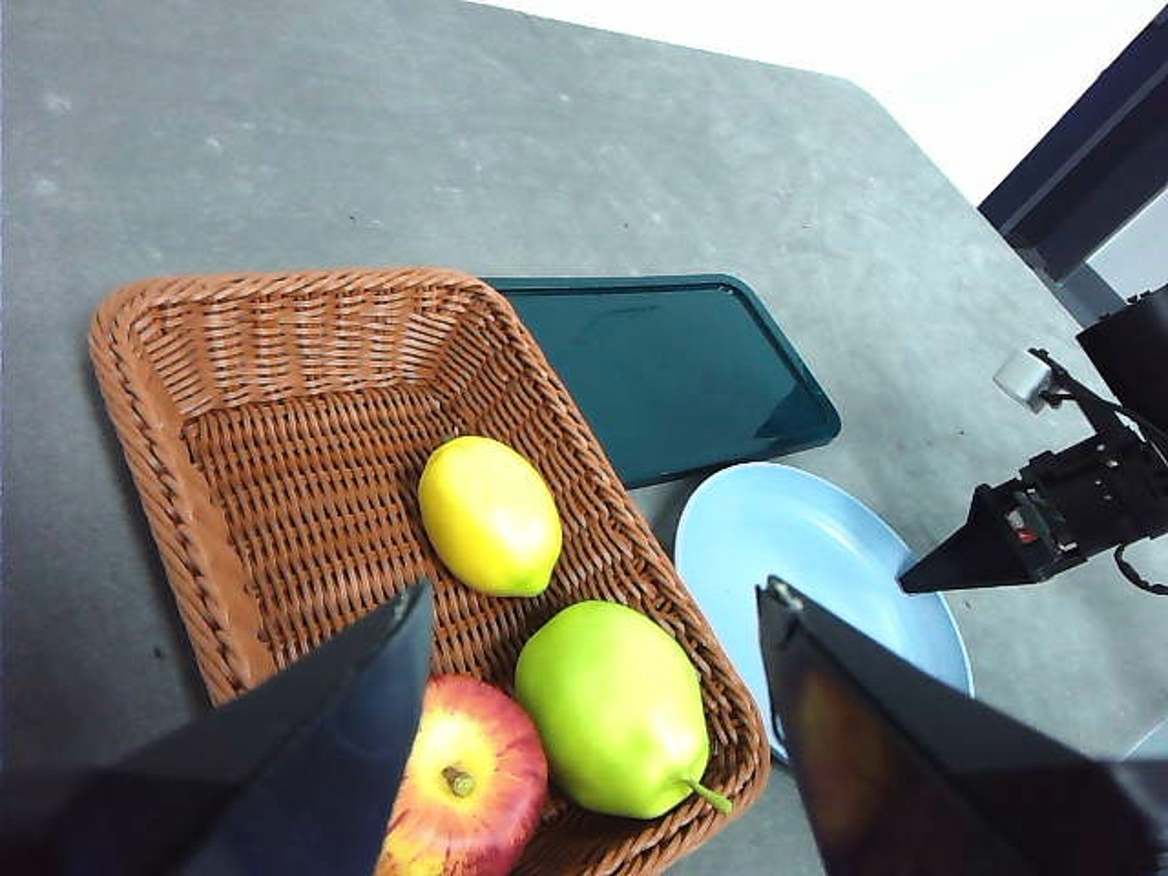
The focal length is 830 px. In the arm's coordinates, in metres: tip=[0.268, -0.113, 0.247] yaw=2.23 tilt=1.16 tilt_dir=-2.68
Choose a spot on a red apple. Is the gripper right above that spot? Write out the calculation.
Red apple: pixel (460, 783)
Where the gripper would land: below the picture
Offset right in the picture ≈ 0.022 m
Offset up in the picture ≈ 0.031 m
Picture right, in the arm's axes = (cos(yaw), sin(yaw)) = (cos(2.23), sin(2.23)) = (-0.612, 0.790)
Picture up, in the arm's axes = (-sin(yaw), cos(yaw)) = (-0.790, -0.612)
Move = offset right × picture right + offset up × picture up = 0.022 × (-0.612, 0.790) + 0.031 × (-0.790, -0.612) = (-0.038, -0.002) m
Goal = tip + move = (0.268, -0.113) + (-0.038, -0.002) = (0.230, -0.115) m
Length of the move = √((-0.038)² + (-0.002)²) = 0.038 m
Lined up (within 0.02 m)? 0.038 ≥ 0.02, so no
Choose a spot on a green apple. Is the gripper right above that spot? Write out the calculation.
Green apple: pixel (615, 705)
Where the gripper would land: below the picture
Offset right in the picture ≈ 0.075 m
Offset up in the picture ≈ 0.066 m
Picture right, in the arm's axes = (cos(yaw), sin(yaw)) = (cos(2.23), sin(2.23)) = (-0.612, 0.790)
Picture up, in the arm's axes = (-sin(yaw), cos(yaw)) = (-0.790, -0.612)
Move = offset right × picture right + offset up × picture up = 0.075 × (-0.612, 0.790) + 0.066 × (-0.790, -0.612) = (-0.098, 0.019) m
Goal = tip + move = (0.268, -0.113) + (-0.098, 0.019) = (0.170, -0.094) m
Length of the move = √((-0.098)² + 0.019²) = 0.100 m
Lined up (within 0.02 m)? 0.100 ≥ 0.02, so no
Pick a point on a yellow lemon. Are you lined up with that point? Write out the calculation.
Yellow lemon: pixel (490, 517)
Where the gripper would land: below the picture
Offset right in the picture ≈ 0.024 m
Offset up in the picture ≈ 0.145 m
Picture right, in the arm's axes = (cos(yaw), sin(yaw)) = (cos(2.23), sin(2.23)) = (-0.612, 0.790)
Picture up, in the arm's axes = (-sin(yaw), cos(yaw)) = (-0.790, -0.612)
Move = offset right × picture right + offset up × picture up = 0.024 × (-0.612, 0.790) + 0.145 × (-0.790, -0.612) = (-0.129, -0.070) m
Goal = tip + move = (0.268, -0.113) + (-0.129, -0.070) = (0.139, -0.183) m
Length of the move = √((-0.129)² + (-0.070)²) = 0.147 m
Lined up (within 0.02 m)? 0.147 ≥ 0.02, so no
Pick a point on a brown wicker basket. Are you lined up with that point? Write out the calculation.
Brown wicker basket: pixel (276, 349)
Where the gripper would land: below the picture
Offset right in the picture ≈ -0.080 m
Offset up in the picture ≈ 0.229 m
Picture right, in the arm's axes = (cos(yaw), sin(yaw)) = (cos(2.23), sin(2.23)) = (-0.612, 0.790)
Picture up, in the arm's axes = (-sin(yaw), cos(yaw)) = (-0.790, -0.612)
Move = offset right × picture right + offset up × picture up = -0.080 × (-0.612, 0.790) + 0.229 × (-0.790, -0.612) = (-0.132, -0.203) m
Goal = tip + move = (0.268, -0.113) + (-0.132, -0.203) = (0.136, -0.316) m
Length of the move = √((-0.132)² + (-0.203)²) = 0.242 m
Lined up (within 0.02 m)? 0.242 ≥ 0.02, so no
